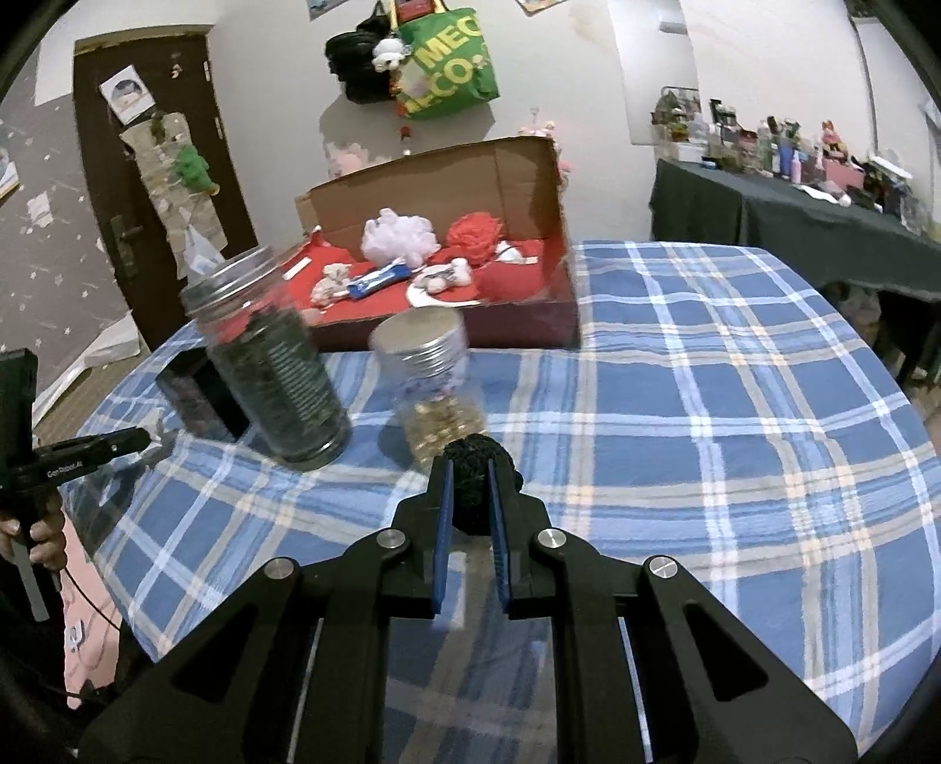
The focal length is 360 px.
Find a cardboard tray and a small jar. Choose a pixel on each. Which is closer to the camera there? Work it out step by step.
Cardboard tray: at (507, 178), depth: about 40.3 cm
Small jar: at (419, 346), depth: about 13.8 cm
Comparison: 13.8 < 40.3
Closer to the camera: small jar
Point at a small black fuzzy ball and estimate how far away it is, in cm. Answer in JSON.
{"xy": [471, 452], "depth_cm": 12.6}
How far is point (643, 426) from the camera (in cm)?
17.6
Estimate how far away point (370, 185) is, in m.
0.44
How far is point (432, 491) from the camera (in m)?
0.10
